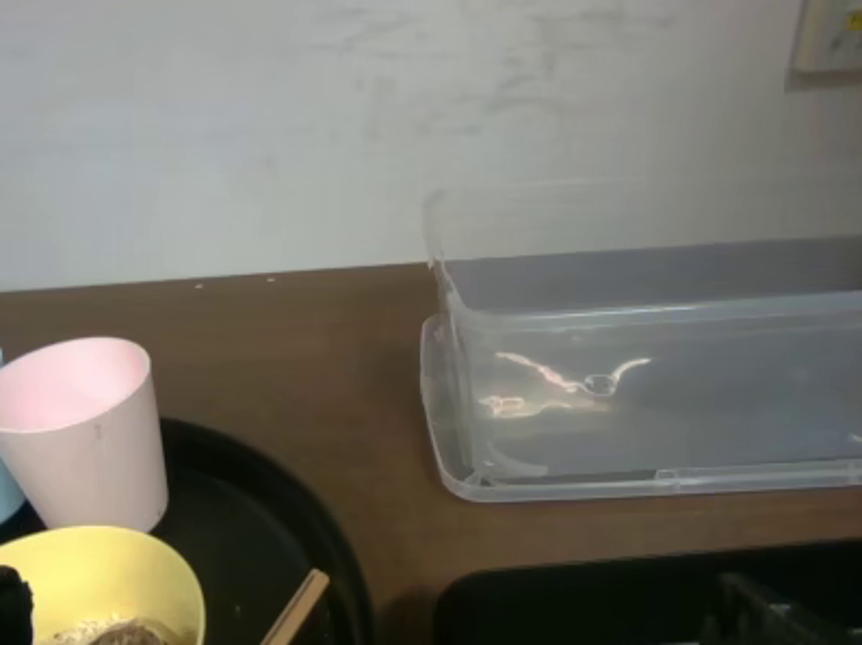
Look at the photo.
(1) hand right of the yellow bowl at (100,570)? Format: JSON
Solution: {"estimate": true}
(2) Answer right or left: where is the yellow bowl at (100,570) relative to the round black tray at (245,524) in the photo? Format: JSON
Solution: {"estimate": "left"}
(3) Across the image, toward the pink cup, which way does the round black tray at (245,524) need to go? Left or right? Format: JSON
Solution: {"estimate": "left"}
